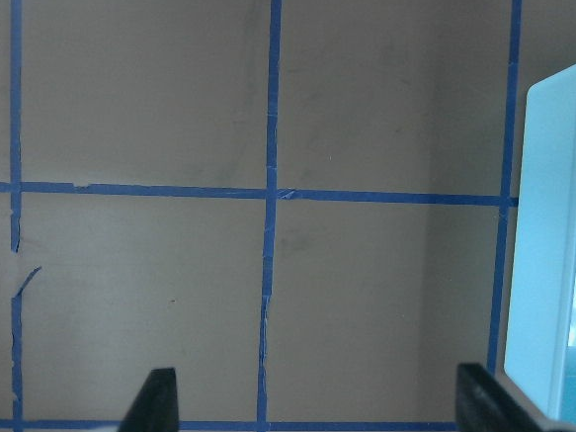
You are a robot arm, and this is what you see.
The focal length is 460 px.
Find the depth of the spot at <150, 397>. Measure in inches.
4.9 inches

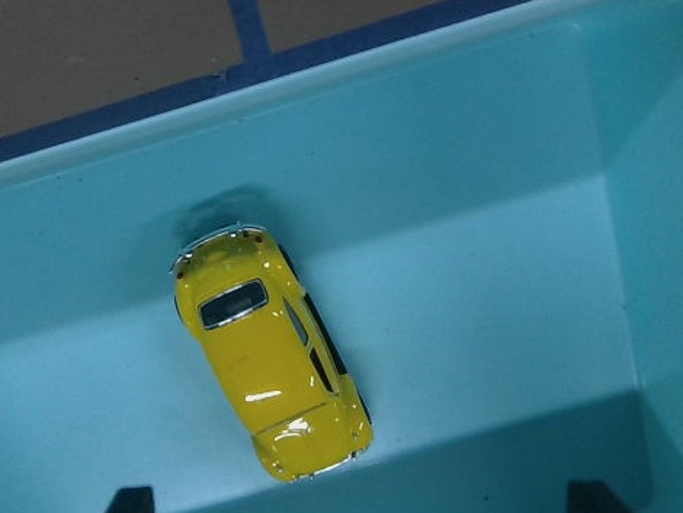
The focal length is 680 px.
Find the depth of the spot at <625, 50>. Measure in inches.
9.0 inches

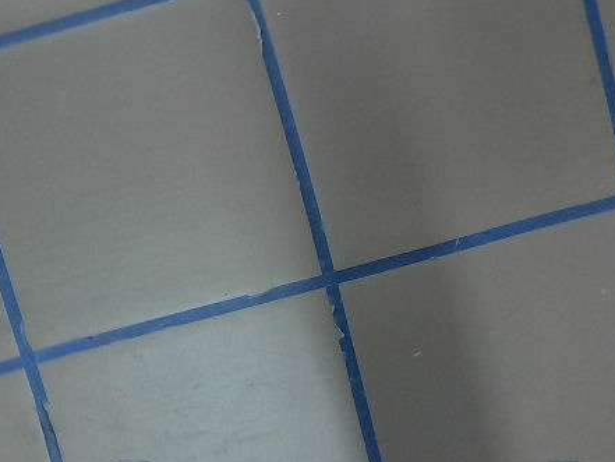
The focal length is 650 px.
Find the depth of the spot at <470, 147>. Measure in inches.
19.3 inches

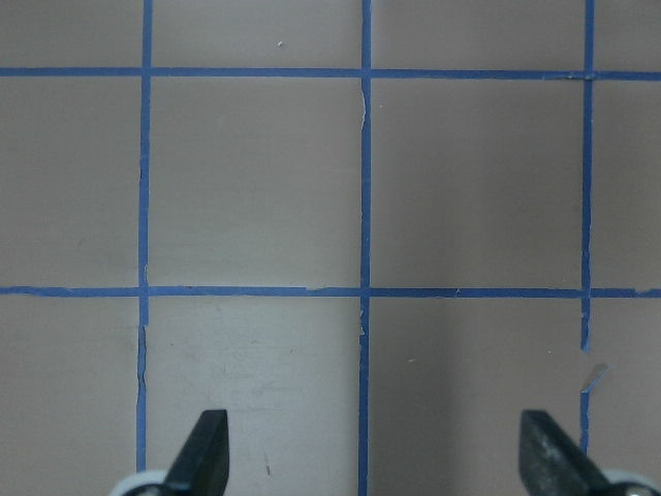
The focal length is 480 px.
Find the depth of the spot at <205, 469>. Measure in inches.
4.8 inches

